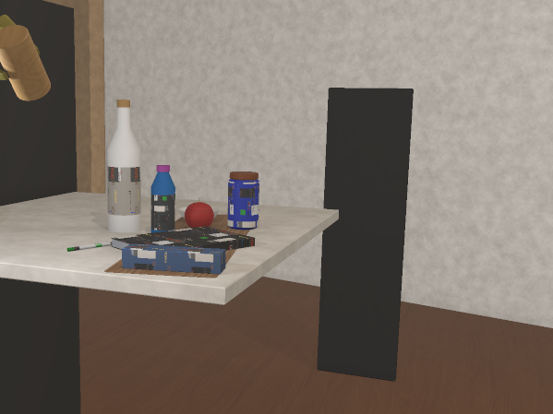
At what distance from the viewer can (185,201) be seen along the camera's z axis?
81.38 inches

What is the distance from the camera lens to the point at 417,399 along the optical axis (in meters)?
2.791

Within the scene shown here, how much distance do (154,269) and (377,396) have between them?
6.154 feet

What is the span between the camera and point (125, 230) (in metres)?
1.523

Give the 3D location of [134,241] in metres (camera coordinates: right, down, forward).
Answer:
(-0.286, 0.069, 1.337)

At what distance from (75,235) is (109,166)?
0.175 meters

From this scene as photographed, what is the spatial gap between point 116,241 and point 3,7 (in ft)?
2.927

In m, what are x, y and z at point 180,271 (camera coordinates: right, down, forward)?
(-0.168, 0.113, 1.171)

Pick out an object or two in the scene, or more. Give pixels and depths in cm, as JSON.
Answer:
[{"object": "cylinder", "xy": [21, 62], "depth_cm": 83.8}, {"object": "bottle", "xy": [124, 175], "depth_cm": 150.4}, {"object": "jar", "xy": [243, 200], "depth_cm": 158.7}, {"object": "box", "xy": [174, 258], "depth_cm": 116.9}]

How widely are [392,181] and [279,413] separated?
3.467 ft

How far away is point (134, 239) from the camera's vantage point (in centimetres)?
135.6

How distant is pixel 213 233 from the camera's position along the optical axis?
56.86 inches

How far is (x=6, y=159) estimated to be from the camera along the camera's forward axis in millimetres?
1874

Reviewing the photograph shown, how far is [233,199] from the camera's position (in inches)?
62.81

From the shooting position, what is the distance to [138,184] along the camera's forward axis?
153.5 cm
